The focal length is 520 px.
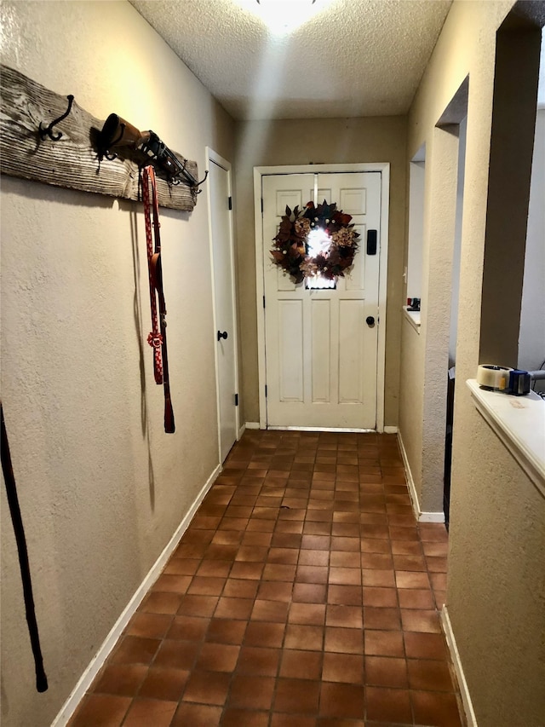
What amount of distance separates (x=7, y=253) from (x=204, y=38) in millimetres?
1665

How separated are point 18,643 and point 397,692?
1.21m

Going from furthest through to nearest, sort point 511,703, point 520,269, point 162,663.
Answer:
point 162,663
point 520,269
point 511,703

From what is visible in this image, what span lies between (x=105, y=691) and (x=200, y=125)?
282 centimetres

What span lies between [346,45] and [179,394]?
190 cm

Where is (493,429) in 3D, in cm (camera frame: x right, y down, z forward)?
(59, 18, 139)

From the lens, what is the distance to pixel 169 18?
2.20 m

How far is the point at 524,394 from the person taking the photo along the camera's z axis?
4.69 ft

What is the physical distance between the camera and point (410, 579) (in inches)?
92.2

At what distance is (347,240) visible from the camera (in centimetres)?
394

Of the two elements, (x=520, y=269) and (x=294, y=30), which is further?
(x=294, y=30)

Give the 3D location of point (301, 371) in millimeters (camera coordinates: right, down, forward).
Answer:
(241, 63, 4266)

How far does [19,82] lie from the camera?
133 cm

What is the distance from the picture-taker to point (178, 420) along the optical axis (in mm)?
2684

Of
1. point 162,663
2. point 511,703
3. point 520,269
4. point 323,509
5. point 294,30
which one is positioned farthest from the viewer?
point 323,509

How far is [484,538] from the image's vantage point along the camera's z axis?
4.93 feet

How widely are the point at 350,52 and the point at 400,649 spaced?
2.70 metres

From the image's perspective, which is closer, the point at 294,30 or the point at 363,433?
the point at 294,30

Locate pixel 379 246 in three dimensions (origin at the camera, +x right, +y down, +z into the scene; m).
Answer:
(0.82, -0.90, 3.99)

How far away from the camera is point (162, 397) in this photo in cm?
245

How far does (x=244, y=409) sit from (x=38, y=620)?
2923mm

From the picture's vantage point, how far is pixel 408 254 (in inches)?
144
